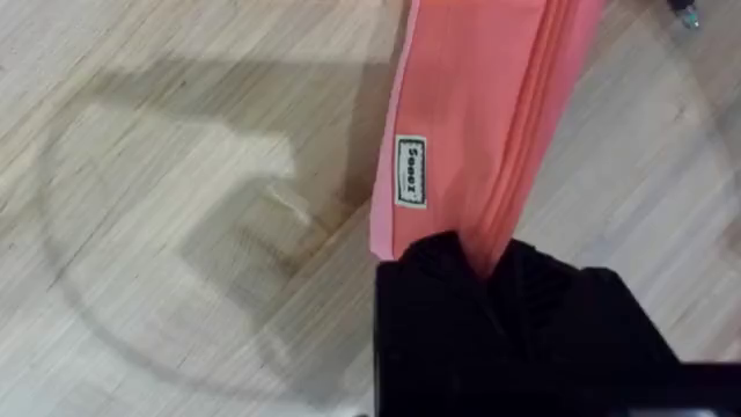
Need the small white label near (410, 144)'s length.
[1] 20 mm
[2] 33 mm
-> 2
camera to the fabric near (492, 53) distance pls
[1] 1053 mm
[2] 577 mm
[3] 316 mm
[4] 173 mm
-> 4
